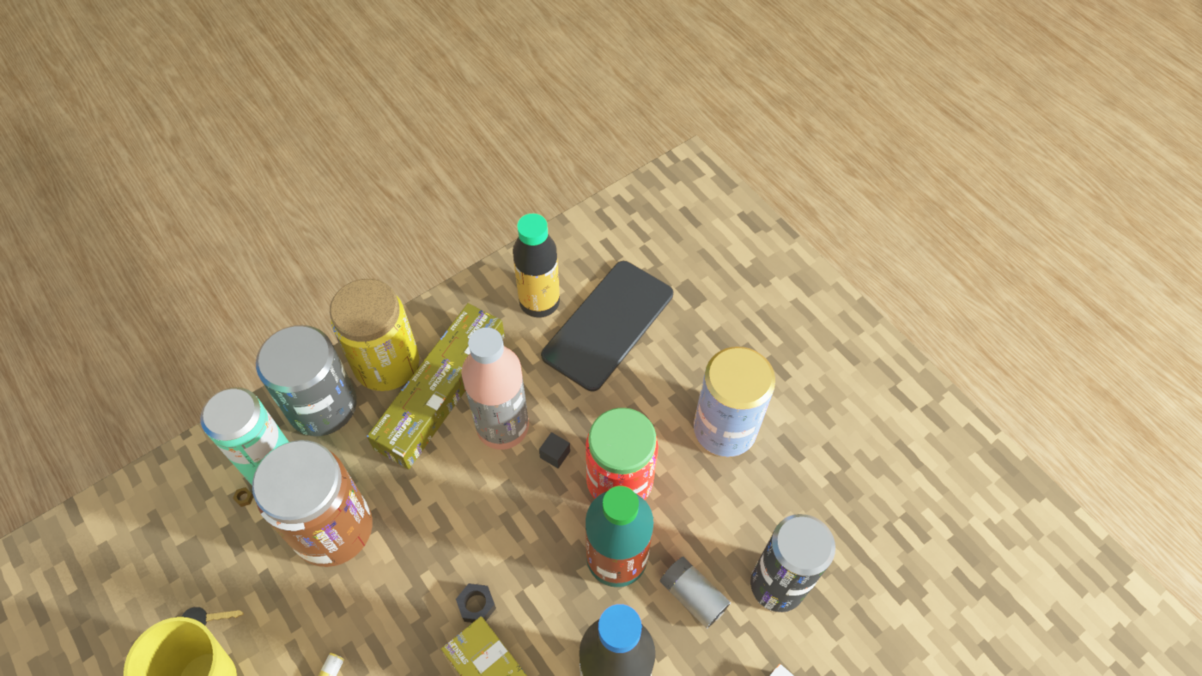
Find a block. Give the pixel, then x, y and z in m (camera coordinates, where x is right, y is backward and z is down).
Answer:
[555,449], at (-0.046, -0.944, 0.113)

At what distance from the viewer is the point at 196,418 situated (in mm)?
1986

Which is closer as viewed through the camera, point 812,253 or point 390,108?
point 812,253

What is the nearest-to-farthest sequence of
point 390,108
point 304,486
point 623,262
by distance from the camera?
point 304,486 < point 623,262 < point 390,108

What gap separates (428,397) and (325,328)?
4.014 feet

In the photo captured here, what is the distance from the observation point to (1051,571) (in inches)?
35.78

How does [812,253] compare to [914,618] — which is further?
[812,253]

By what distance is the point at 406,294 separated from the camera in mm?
2143

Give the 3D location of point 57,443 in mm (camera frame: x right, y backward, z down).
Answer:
(-1134, -1956, 219)

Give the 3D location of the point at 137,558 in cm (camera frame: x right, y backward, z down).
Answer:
(-44.9, -91.0, 21.4)

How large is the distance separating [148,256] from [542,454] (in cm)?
162.2

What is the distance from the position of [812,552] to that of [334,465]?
0.414m

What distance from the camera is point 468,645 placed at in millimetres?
834

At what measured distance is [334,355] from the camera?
0.905 m

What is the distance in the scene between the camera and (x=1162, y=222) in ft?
7.408

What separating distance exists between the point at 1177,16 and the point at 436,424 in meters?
2.612

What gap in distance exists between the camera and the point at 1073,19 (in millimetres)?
2605

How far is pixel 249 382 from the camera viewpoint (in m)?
2.030

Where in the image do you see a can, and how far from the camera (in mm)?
(733, 401), 863 mm
